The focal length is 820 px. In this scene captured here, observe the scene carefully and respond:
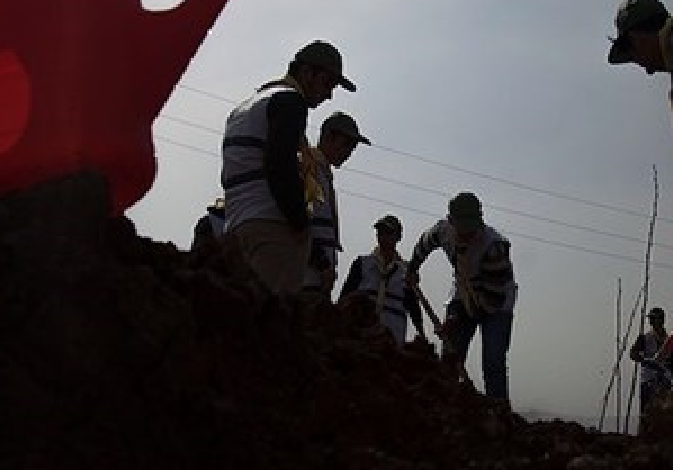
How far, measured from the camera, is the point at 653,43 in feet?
10.6

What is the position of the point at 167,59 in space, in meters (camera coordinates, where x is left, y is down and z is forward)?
(0.45, -0.47, 2.26)

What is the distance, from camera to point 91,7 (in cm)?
213

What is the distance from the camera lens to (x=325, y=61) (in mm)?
3978

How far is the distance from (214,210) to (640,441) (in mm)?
3686

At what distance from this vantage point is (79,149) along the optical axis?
6.75ft

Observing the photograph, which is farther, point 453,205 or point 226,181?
point 453,205

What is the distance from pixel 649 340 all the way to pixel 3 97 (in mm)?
10630

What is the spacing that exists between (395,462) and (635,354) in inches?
349

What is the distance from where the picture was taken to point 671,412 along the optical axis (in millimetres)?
2026

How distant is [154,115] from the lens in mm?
2258

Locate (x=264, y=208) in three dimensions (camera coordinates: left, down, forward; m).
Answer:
(0.30, -0.12, 3.58)

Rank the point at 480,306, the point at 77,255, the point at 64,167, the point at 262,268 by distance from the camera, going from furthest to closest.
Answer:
the point at 480,306, the point at 262,268, the point at 64,167, the point at 77,255

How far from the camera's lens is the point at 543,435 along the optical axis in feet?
7.60

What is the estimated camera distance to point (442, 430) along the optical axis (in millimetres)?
2015

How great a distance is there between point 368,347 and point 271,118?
1335 mm

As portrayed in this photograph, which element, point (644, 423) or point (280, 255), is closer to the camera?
point (644, 423)

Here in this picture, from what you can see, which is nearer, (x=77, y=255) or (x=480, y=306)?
(x=77, y=255)

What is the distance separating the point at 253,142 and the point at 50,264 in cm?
217

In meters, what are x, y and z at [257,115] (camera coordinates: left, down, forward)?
(0.34, -0.53, 3.69)

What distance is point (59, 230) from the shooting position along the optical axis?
5.35ft

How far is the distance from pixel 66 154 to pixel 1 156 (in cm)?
15

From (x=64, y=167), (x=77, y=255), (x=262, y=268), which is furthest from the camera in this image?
(x=262, y=268)
